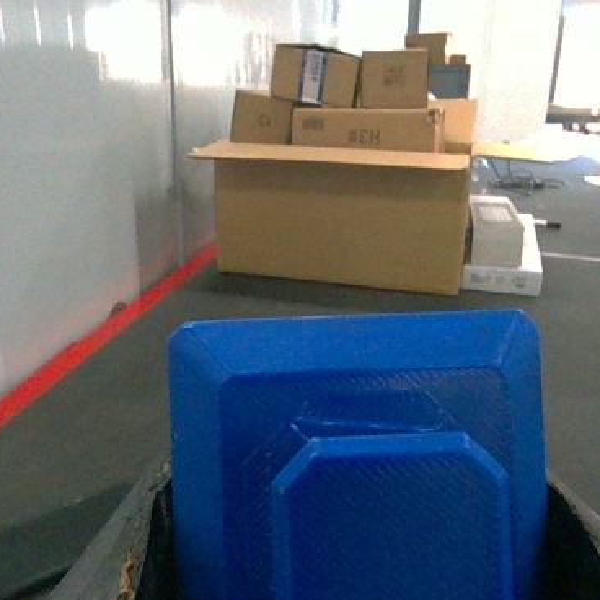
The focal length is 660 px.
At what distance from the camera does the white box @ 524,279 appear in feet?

4.0

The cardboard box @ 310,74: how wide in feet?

0.3

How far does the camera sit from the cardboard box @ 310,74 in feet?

3.9

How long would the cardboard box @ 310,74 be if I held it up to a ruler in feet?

0.5

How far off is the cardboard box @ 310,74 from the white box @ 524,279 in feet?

1.8

